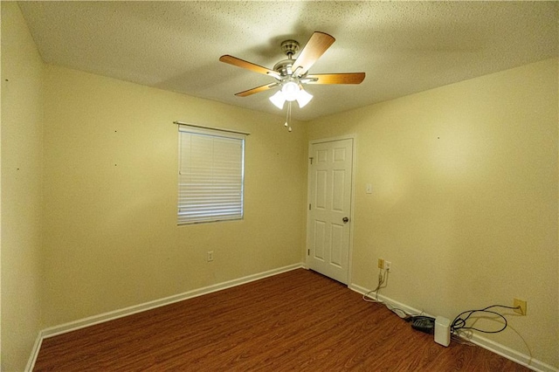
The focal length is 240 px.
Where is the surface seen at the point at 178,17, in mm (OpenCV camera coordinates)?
(-623, -1038, 1495)

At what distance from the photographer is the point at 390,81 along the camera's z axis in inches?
91.7

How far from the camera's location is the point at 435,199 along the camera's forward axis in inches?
97.3

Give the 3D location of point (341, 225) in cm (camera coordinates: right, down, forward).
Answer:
(88, 56, 340)

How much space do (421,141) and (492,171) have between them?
0.68m

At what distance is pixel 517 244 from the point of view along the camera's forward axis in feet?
6.50

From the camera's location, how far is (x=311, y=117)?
375 cm

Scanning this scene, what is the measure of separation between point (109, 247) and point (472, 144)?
361 cm

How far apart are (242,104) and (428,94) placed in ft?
6.96

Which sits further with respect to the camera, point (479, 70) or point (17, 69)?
point (479, 70)

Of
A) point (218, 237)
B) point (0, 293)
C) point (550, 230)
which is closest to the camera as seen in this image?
point (0, 293)

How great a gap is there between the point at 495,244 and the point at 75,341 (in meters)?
3.71

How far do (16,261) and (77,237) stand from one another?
804mm

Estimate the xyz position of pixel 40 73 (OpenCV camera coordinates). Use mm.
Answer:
(-1951, -917, 1979)

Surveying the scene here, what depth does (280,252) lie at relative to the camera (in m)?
3.74

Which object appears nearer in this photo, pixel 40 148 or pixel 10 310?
pixel 10 310

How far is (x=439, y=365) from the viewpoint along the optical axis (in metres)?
1.90

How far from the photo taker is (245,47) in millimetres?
1807

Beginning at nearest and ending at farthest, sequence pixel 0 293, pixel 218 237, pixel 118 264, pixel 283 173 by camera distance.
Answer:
1. pixel 0 293
2. pixel 118 264
3. pixel 218 237
4. pixel 283 173

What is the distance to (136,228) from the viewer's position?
255 cm

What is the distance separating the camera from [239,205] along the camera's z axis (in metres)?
3.31

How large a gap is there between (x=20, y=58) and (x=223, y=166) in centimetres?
193
